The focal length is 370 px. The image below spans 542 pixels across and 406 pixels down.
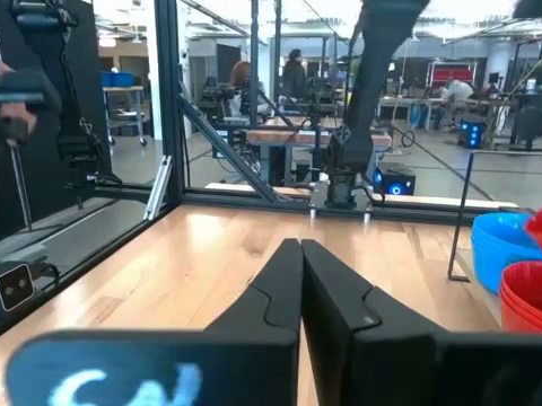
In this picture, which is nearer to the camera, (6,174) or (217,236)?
(217,236)

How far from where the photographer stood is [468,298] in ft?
1.542

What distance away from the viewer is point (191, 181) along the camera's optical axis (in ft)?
2.848

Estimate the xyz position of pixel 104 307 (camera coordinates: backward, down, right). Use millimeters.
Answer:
(-429, 125, -199)

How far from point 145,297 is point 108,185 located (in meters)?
0.470

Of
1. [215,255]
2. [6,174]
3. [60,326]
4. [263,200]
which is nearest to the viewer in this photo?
[60,326]

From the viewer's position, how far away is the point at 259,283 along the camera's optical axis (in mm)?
75

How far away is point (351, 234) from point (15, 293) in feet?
1.668

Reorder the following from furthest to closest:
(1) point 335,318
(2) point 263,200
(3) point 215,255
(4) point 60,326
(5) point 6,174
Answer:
1. (5) point 6,174
2. (2) point 263,200
3. (3) point 215,255
4. (4) point 60,326
5. (1) point 335,318

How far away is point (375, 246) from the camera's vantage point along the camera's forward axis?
0.613 meters

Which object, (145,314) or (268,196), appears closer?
(145,314)

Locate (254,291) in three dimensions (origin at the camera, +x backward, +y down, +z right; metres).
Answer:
(-0.071, 0.017, -0.003)

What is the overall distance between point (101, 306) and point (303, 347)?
24.4 cm

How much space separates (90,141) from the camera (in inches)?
30.83

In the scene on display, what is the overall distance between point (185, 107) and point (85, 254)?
13.89 inches

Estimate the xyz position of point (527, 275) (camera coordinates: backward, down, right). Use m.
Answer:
(-0.339, 0.068, 0.239)

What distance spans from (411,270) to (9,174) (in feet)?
7.797

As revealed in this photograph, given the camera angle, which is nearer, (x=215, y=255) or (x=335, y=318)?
(x=335, y=318)

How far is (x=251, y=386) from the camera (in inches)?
1.32

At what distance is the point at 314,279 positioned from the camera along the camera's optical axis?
8.3 centimetres

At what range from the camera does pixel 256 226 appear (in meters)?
0.692

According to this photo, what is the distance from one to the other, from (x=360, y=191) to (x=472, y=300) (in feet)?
1.140

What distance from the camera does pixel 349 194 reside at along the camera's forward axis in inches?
29.07
